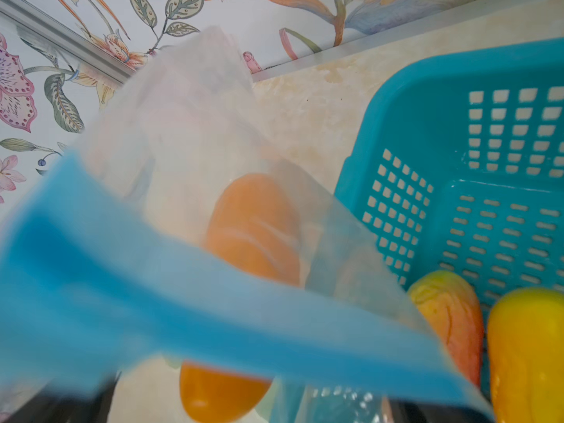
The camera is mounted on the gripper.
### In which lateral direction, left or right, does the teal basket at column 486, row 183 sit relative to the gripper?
I'd say right.

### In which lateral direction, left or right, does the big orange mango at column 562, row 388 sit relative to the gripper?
I'd say right.

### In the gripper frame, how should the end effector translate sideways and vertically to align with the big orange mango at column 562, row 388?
You'd move 15.0 cm right and 4.2 cm down.

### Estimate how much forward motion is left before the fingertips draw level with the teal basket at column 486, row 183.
12.7 cm ahead.

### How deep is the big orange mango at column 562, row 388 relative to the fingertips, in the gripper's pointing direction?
Around 1.6 cm forward.

